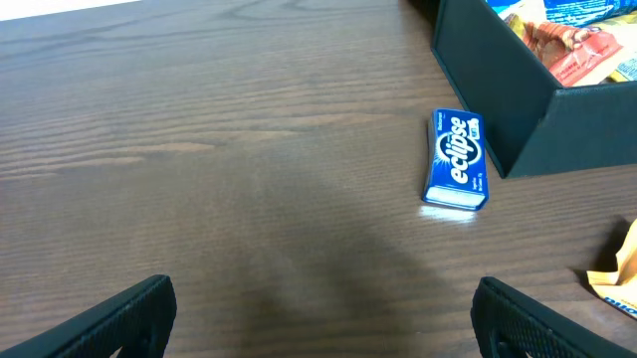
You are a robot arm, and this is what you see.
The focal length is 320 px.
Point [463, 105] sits 28.8 cm from the camera.
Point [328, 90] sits 31.6 cm from the camera.
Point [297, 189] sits 24.5 cm from the camera.
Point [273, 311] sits 19.1 cm from the camera.
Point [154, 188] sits 25.6 cm from the camera.
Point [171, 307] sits 9.6 cm from the camera.
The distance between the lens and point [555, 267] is 19.5 cm.
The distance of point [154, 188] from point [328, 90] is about 17.9 cm.
